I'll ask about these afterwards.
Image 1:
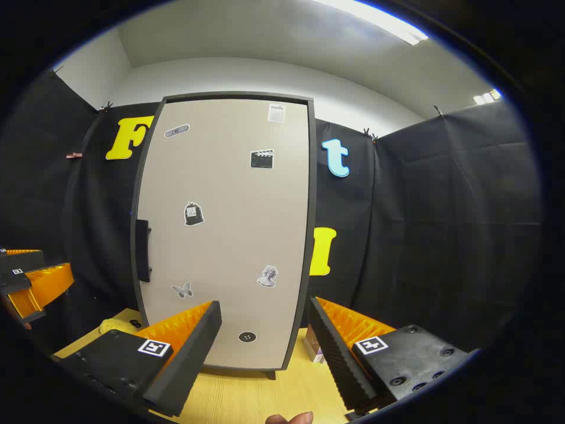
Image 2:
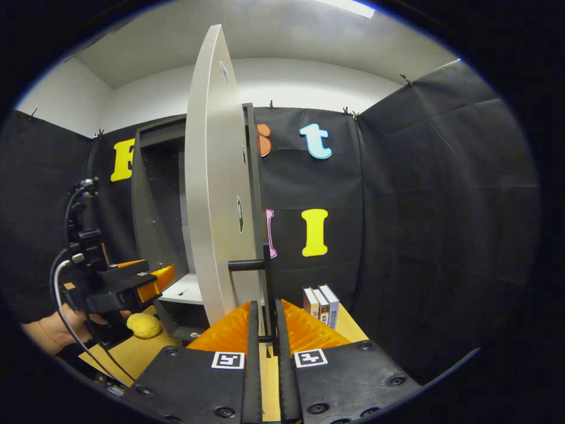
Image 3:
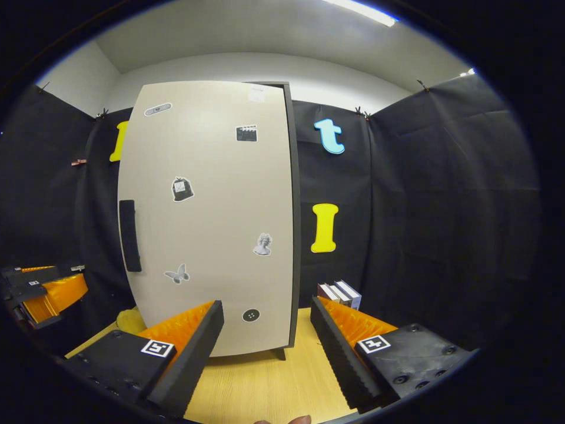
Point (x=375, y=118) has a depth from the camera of 0.936m.
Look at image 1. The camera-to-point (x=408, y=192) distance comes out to 0.737m.
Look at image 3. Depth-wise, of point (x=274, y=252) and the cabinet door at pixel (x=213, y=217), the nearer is the cabinet door at pixel (x=213, y=217).
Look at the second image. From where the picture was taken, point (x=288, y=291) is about 0.979m away.
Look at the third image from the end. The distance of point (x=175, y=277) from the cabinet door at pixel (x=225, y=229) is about 0.164m.
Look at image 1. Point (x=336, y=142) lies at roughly 1.070m from the camera.
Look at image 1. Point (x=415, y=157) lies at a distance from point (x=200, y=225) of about 0.935m.
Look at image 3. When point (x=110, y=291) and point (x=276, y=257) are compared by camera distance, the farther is point (x=110, y=291).
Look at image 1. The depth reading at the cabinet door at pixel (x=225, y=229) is 0.348m.
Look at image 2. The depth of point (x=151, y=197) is 0.497m.
